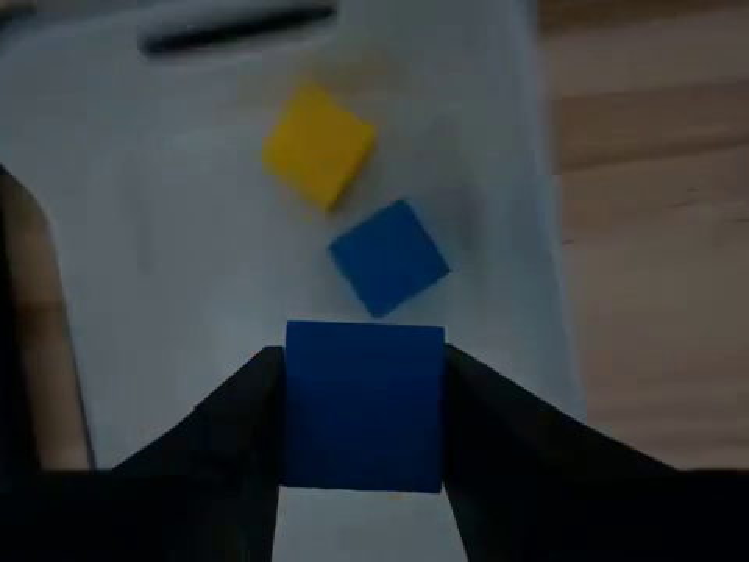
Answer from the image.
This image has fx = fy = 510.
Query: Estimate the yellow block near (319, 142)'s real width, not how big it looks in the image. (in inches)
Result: Maybe 1.3 in.
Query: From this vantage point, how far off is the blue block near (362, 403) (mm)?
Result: Looks like 92 mm.
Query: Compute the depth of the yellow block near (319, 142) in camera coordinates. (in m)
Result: Its depth is about 0.173 m.
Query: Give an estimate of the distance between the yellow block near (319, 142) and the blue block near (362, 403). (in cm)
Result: The distance is about 10.8 cm.
